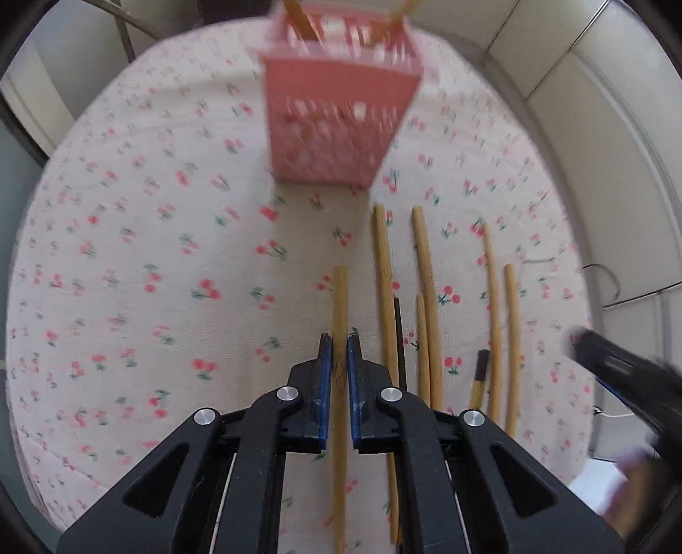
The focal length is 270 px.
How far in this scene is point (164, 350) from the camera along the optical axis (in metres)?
0.13

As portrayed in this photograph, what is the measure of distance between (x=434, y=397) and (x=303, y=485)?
9.6 centimetres

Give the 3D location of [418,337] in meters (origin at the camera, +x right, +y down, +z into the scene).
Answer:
(0.047, 0.036, 0.154)

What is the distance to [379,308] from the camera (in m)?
0.15

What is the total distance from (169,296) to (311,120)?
12.7cm

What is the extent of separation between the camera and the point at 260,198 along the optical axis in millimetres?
161

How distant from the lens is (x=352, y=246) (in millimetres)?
162

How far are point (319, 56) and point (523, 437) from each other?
0.27 metres

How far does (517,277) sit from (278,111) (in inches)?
7.95

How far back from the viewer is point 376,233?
16.7 centimetres

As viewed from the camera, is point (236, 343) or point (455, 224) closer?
point (236, 343)

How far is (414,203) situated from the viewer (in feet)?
0.59

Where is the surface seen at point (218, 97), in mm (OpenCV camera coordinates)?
(-109, -161, 178)

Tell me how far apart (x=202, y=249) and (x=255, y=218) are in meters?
0.04

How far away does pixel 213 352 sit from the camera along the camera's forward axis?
133 millimetres

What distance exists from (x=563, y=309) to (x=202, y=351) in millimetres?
292

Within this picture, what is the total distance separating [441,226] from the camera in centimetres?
17.7

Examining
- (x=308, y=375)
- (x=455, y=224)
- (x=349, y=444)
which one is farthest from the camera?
(x=455, y=224)

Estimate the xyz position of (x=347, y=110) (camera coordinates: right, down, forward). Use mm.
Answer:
(3, -77, 106)

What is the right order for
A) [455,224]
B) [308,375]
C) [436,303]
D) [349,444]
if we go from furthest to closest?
[455,224]
[436,303]
[349,444]
[308,375]

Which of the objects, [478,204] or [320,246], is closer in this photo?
[320,246]

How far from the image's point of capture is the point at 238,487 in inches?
1.56

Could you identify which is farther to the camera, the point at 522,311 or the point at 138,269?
the point at 522,311
